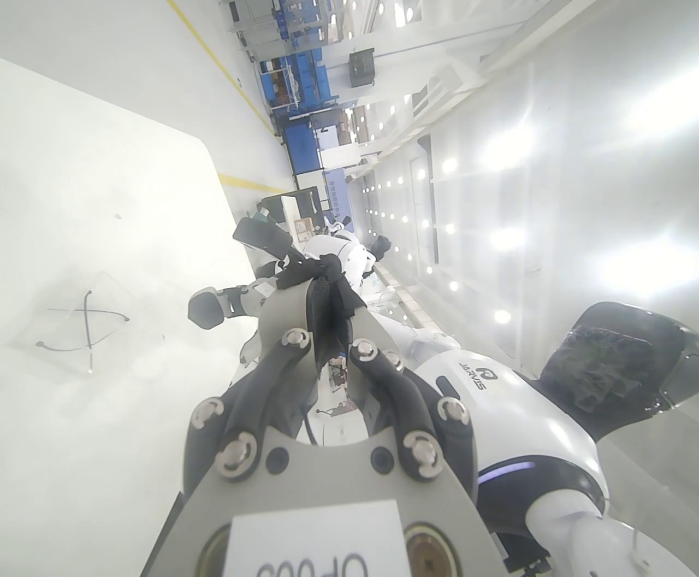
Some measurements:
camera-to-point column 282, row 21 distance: 3.93 meters.
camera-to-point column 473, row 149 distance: 4.71 meters.
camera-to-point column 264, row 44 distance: 4.17 meters.
